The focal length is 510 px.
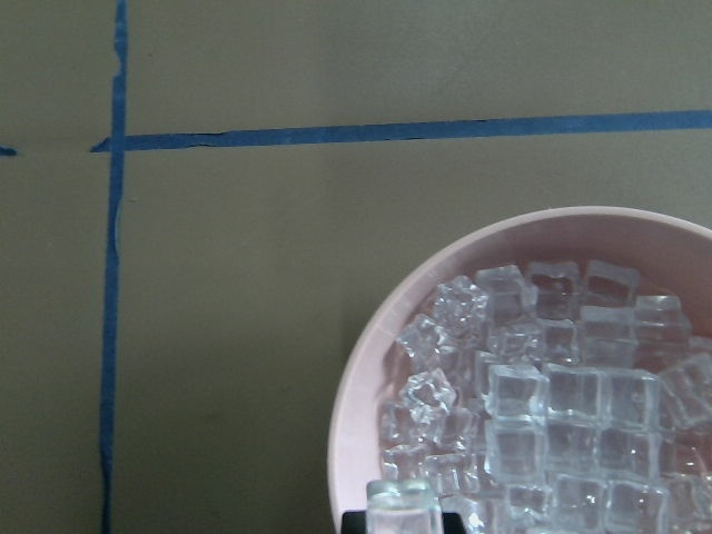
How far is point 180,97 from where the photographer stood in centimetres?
35.2

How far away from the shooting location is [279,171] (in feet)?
1.116

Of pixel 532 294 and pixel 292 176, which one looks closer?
pixel 532 294

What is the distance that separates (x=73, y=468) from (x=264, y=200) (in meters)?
0.222

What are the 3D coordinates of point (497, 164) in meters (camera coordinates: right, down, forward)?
(0.089, -0.064, 0.325)

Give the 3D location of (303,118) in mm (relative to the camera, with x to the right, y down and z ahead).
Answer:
(-36, -97, 341)

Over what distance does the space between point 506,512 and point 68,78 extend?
0.388 m

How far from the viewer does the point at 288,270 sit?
1.101 ft

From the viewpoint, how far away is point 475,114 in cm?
32.9

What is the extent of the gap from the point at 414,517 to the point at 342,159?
24.2cm

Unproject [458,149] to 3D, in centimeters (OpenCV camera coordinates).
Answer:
(6.5, -7.4, 32.9)

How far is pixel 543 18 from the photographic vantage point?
0.329 meters

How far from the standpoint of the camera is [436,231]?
0.325 m

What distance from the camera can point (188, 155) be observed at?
0.348 metres

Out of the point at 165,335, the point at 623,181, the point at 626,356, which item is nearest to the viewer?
the point at 626,356

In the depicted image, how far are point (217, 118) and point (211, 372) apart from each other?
0.170m

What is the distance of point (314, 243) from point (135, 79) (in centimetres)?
17.2

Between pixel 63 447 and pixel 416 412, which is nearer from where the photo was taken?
pixel 416 412

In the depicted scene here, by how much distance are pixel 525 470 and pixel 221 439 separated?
19.5 cm

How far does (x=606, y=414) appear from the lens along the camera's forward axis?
23.9cm

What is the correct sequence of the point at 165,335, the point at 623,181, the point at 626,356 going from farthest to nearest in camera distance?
the point at 165,335
the point at 623,181
the point at 626,356

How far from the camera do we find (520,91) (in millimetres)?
327
